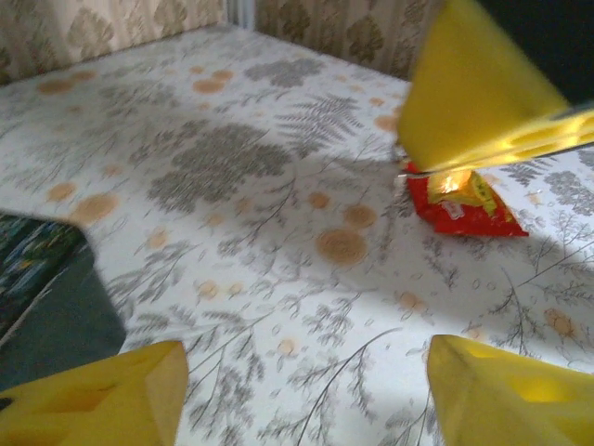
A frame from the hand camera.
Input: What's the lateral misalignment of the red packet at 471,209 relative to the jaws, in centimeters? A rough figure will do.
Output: The TCP must translate sideways to align with the red packet at 471,209, by 14 cm right.
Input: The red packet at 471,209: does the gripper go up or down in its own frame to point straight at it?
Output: For pointing at the red packet at 471,209, the required vertical shift in the gripper's frame is down.
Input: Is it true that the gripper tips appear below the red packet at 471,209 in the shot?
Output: Yes.
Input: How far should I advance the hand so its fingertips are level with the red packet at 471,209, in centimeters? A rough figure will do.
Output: Moving straight along its axis, the tool tip reaches the level of the red packet at 471,209 after 21 cm.
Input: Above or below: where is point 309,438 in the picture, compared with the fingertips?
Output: Point 309,438 appears below the fingertips in the picture.
